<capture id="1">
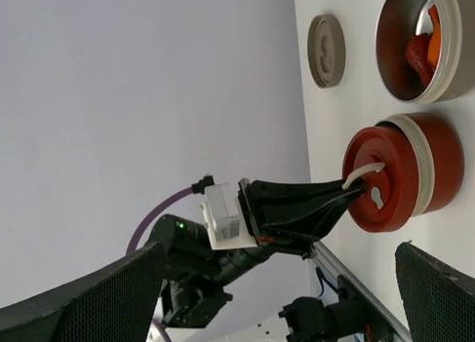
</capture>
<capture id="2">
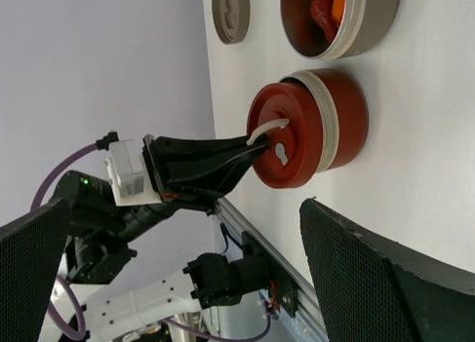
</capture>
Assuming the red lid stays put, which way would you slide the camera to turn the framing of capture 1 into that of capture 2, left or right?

Right.

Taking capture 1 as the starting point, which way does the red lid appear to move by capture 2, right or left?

Left.

